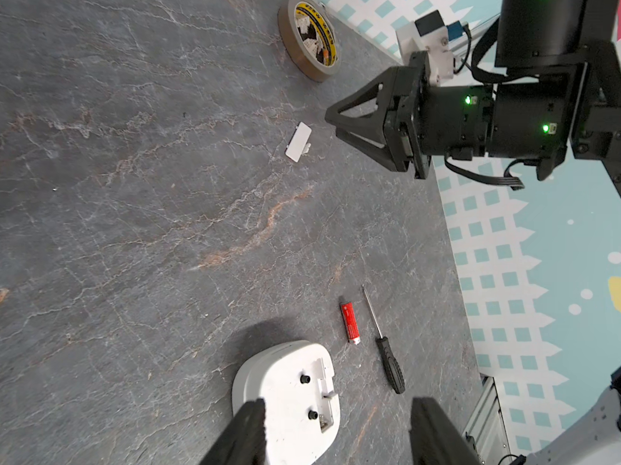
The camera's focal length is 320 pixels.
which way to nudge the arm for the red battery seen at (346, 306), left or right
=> right
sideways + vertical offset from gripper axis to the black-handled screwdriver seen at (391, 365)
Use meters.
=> right by 0.078 meters, then down by 0.246 meters
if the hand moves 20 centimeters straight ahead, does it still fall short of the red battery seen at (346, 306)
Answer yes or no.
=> yes
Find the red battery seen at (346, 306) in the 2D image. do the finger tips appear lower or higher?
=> lower
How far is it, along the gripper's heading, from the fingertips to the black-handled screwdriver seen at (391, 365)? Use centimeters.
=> 24.8 centimeters
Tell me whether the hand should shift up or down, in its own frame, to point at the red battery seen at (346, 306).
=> down
